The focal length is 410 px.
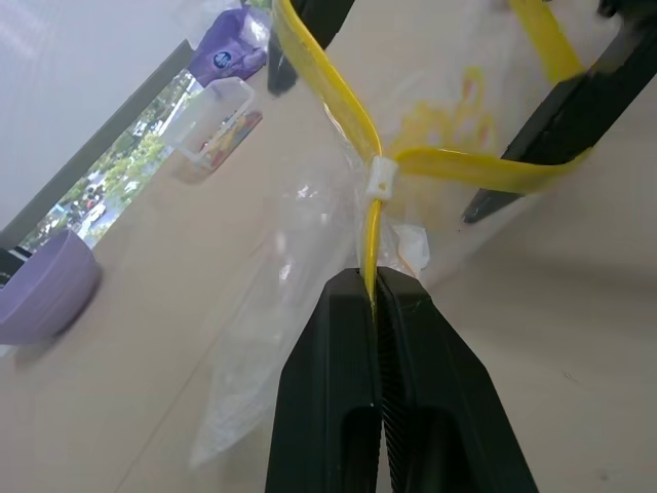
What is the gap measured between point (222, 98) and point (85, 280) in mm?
242

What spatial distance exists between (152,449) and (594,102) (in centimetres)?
21.6

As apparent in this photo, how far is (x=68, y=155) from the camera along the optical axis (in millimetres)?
633

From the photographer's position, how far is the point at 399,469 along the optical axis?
0.216ft

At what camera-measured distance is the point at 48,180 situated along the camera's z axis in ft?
2.04

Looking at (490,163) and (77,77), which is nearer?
(490,163)

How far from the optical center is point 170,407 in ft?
0.66

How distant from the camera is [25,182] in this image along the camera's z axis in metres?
0.60

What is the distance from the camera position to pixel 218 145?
424 millimetres

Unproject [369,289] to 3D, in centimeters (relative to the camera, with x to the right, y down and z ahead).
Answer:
(0.9, 0.8, 8.4)

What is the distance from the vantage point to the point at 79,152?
2.098 feet

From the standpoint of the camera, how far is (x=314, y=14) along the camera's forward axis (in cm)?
11.2

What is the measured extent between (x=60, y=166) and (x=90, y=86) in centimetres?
13.5

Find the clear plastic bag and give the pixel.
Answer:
(308,257)

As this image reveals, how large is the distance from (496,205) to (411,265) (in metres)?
0.04

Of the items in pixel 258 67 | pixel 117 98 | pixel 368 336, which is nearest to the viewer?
pixel 368 336

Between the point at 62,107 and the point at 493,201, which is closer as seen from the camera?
the point at 493,201

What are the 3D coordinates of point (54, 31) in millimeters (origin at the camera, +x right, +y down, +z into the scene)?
(-400, -322, 594)
